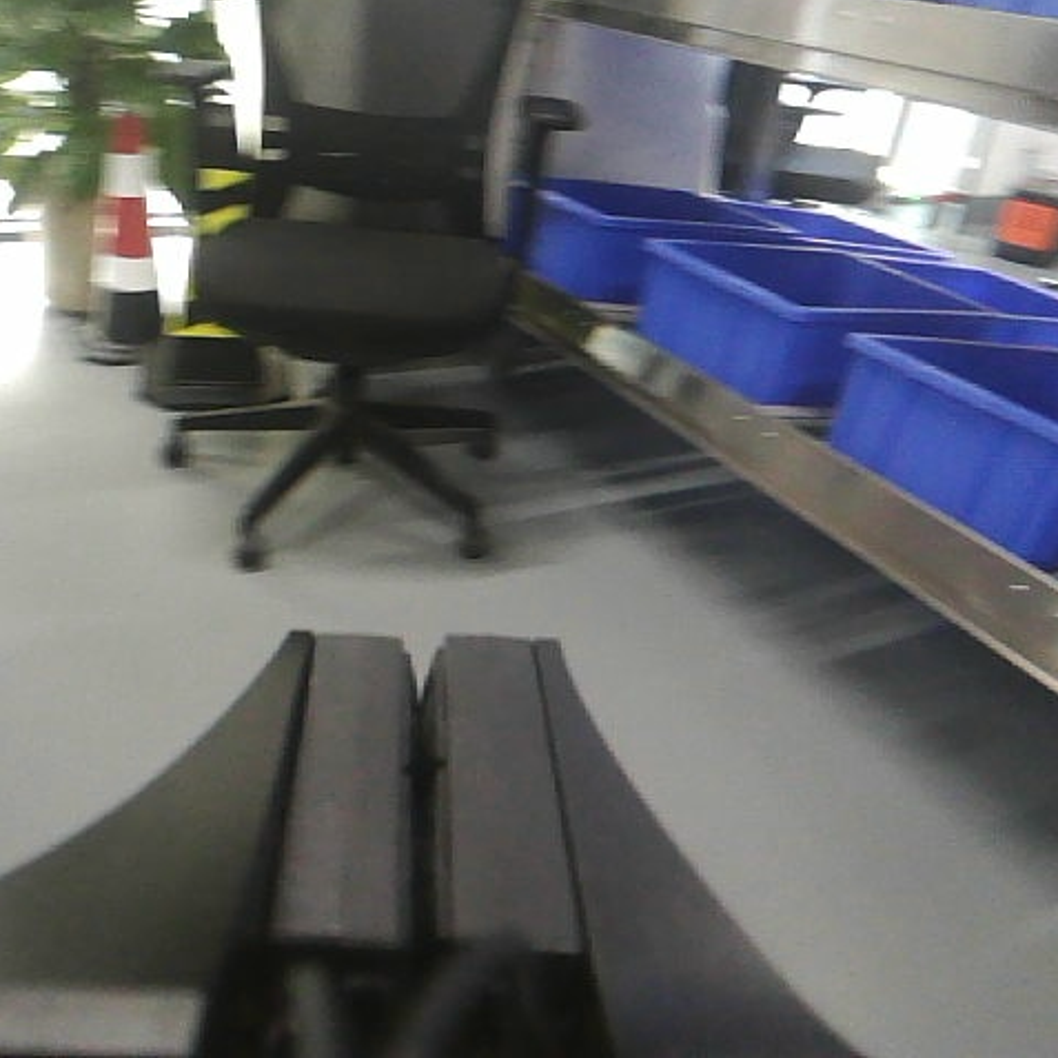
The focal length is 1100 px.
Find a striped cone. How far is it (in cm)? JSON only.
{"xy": [125, 280], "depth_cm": 238.0}
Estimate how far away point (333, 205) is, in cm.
212.6
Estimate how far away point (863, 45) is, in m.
1.382
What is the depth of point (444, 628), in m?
1.672
